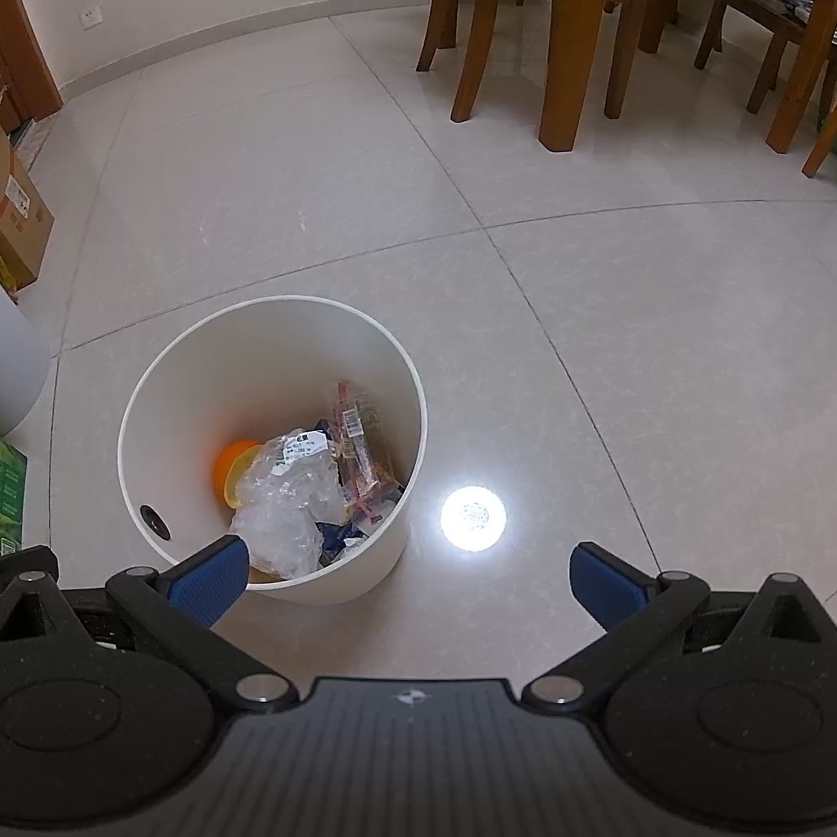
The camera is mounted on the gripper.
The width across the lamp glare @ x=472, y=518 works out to 7 cm.
